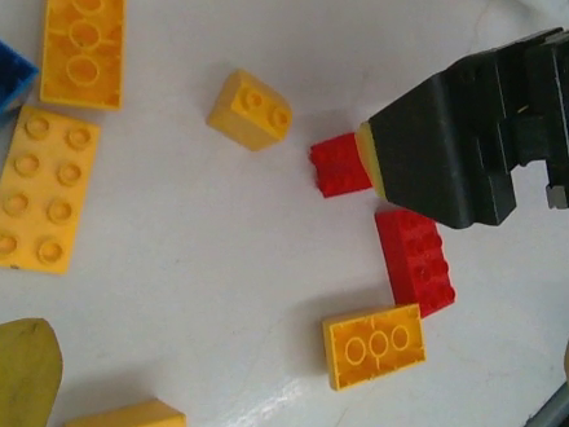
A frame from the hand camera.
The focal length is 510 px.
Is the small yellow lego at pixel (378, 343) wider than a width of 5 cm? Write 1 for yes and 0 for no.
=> 0
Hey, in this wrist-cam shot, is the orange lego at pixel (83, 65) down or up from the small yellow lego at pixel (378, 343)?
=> up
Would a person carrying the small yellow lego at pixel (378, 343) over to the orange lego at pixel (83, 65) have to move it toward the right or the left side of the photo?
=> left
